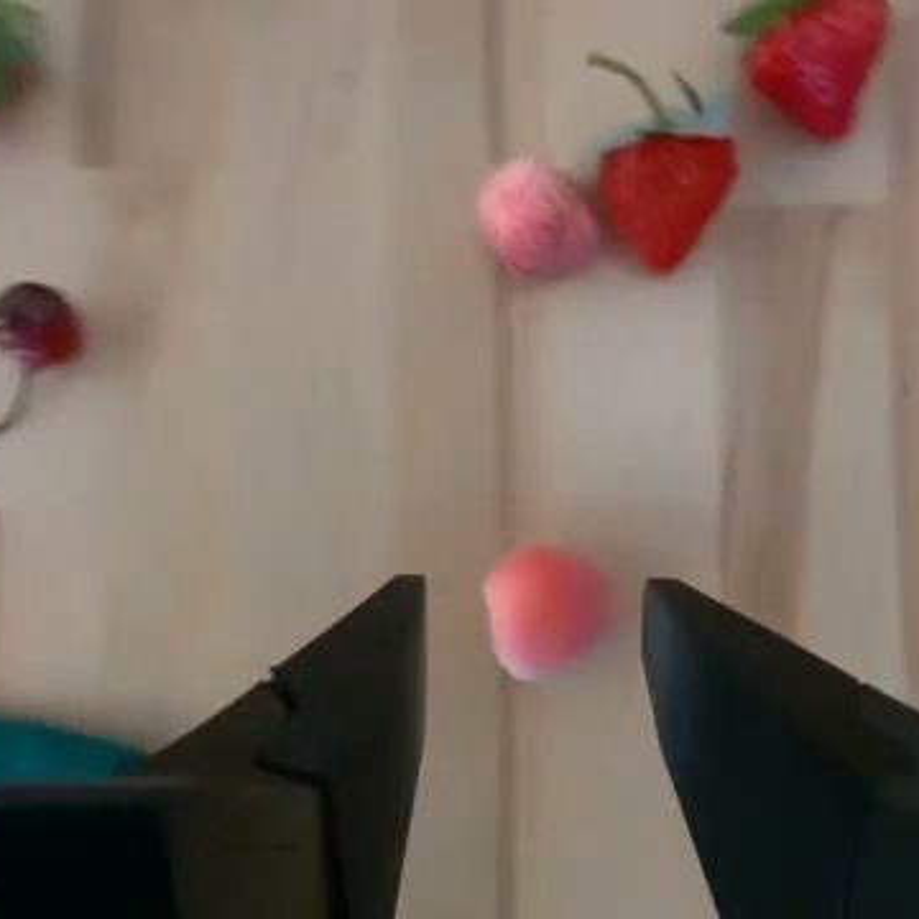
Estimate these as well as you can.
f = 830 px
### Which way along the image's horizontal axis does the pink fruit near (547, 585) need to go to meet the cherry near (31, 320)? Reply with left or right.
left

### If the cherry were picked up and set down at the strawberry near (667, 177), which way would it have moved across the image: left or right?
right

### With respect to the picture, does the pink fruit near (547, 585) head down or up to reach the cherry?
up

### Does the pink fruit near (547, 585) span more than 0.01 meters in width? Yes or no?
Yes

